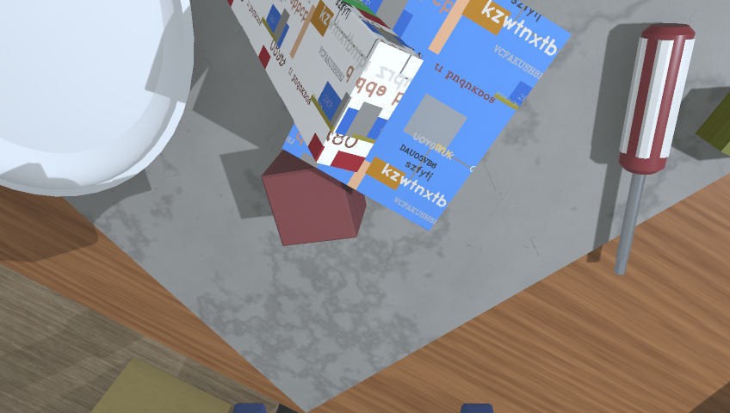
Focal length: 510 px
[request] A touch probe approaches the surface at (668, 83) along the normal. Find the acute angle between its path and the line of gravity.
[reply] Roughly 6°.
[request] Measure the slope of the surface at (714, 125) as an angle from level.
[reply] Roughly 90°.
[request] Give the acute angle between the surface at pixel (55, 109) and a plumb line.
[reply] Roughly 90°.
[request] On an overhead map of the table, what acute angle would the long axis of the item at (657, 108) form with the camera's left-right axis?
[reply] Roughly 87°.
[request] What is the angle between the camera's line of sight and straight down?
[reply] Roughly 27°.
